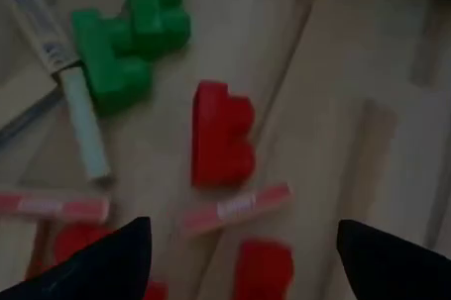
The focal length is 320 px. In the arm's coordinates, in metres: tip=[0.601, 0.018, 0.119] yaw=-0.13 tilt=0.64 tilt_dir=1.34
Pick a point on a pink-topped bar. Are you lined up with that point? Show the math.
Pink-topped bar: at (236, 210)
Where the gripper would land if lowered vertically: (220, 247)
Error right in the image ≈ 0.010 m
Error up in the image ≈ 0.025 m
Image right, in the arm's axes = (cos(yaw), sin(yaw)) = (cos(-0.13), sin(-0.13)) = (0.992, -0.130)
Image up, in the arm's axes = (-sin(yaw), cos(yaw)) = (0.130, 0.992)
Move = error right × image right + error up × image up = 0.010 × (0.992, -0.130) + 0.025 × (0.130, 0.992) = (0.013, 0.024) m
Goal = tip + move = (0.601, 0.018) + (0.013, 0.024) = (0.614, 0.042) m
Length of the move = √(0.013² + 0.024²) = 0.027 m
Lined up (within 0.02 m)? 0.027 ≥ 0.02, so no
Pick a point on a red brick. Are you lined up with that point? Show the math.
Red brick: at (221, 134)
Where the gripper would land if lowered vertically: (220, 247)
Error right in the image ≈ -0.003 m
Error up in the image ≈ 0.071 m
Image right, in the arm's axes = (cos(yaw), sin(yaw)) = (cos(-0.13), sin(-0.13)) = (0.992, -0.130)
Image up, in the arm's axes = (-sin(yaw), cos(yaw)) = (0.130, 0.992)
Move = error right × image right + error up × image up = -0.003 × (0.992, -0.130) + 0.071 × (0.130, 0.992) = (0.006, 0.071) m
Goal = tip + move = (0.601, 0.018) + (0.006, 0.071) = (0.607, 0.089) m
Length of the move = √(0.006² + 0.071²) = 0.071 m
Lined up (within 0.02 m)? 0.071 ≥ 0.02, so no
